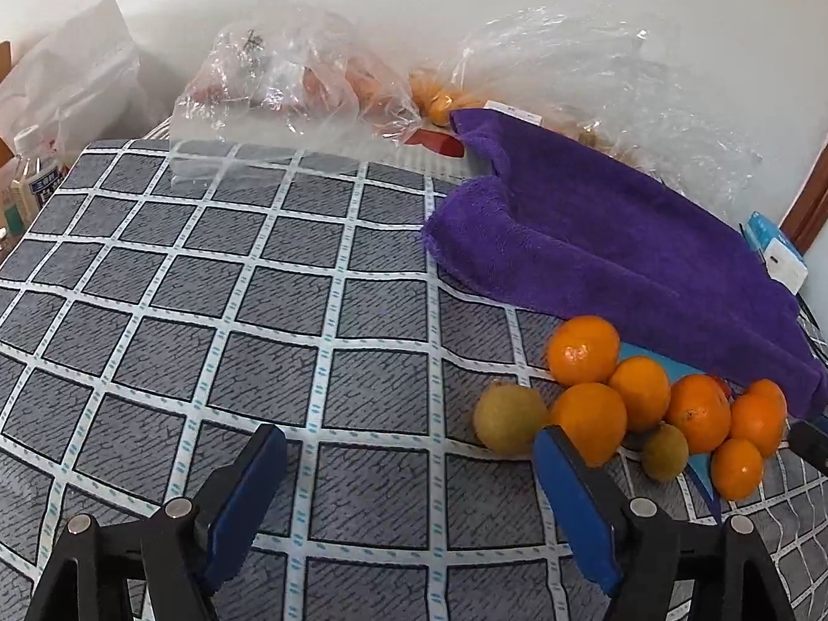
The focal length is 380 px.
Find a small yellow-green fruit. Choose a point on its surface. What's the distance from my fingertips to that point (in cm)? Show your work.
Where the fingertips would meet: at (410, 428), depth: about 13.1 cm
Small yellow-green fruit: at (508, 417), depth: about 12.1 cm
Forward = object depth - fingertip depth = 12.1 - 13.1 = -1.0 cm
Right of the fingertips: about 3.2 cm
Down from the fingertips: about -0.6 cm
Straight-line distance = sqrt(forward^2 + right^2 + down^2) = sqrt((-1.0)^2 + 3.2^2 + (-0.6)^2) = 3.4 cm
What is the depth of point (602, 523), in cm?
6.4
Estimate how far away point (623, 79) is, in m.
0.324
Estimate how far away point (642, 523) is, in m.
0.061
